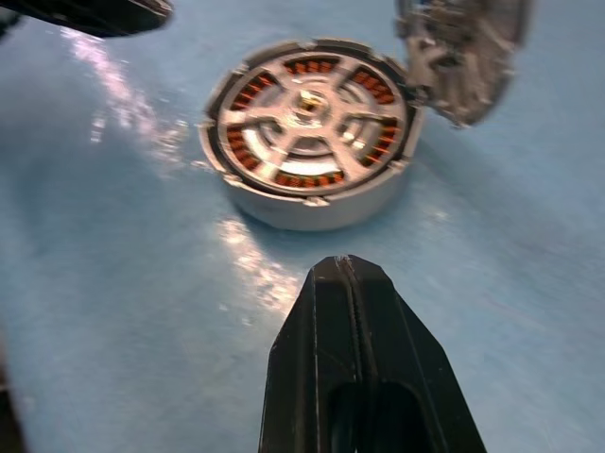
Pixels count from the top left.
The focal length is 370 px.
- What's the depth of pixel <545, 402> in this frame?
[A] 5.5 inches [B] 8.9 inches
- A
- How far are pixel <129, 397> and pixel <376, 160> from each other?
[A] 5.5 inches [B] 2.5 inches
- A
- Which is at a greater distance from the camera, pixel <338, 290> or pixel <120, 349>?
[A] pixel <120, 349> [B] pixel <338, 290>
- A
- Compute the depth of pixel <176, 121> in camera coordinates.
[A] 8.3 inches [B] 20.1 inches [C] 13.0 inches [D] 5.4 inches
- A
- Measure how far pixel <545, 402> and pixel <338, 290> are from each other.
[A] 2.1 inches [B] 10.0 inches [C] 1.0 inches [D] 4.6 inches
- D
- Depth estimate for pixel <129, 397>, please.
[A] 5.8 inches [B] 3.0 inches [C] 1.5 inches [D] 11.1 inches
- A
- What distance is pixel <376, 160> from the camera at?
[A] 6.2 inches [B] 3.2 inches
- A
